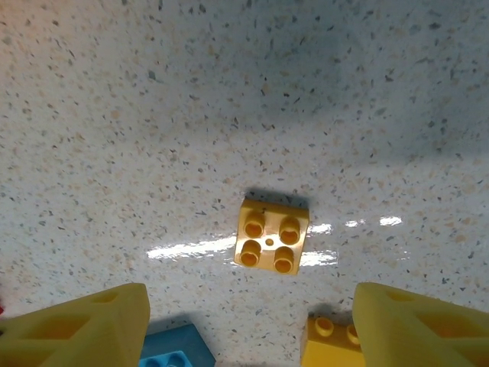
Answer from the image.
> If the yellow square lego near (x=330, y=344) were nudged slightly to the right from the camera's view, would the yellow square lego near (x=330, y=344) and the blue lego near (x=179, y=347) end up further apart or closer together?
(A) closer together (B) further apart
(B)
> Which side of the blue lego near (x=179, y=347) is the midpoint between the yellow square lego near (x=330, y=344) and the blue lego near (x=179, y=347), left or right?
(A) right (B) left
(A)
